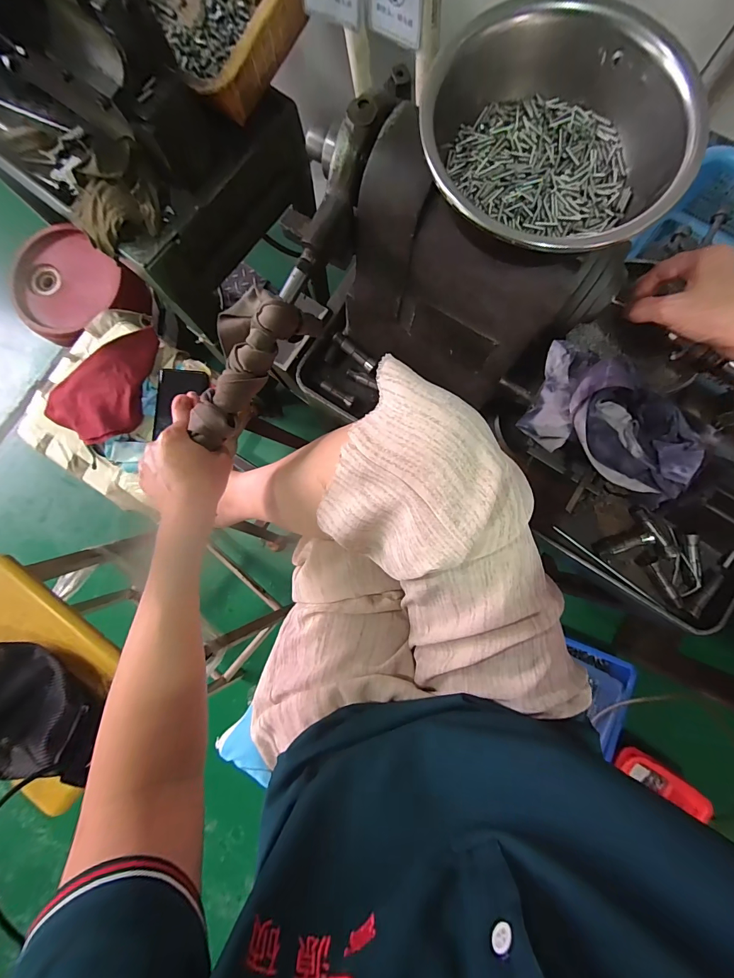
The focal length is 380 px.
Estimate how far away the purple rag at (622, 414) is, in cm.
33.8
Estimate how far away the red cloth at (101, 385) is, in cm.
56.6
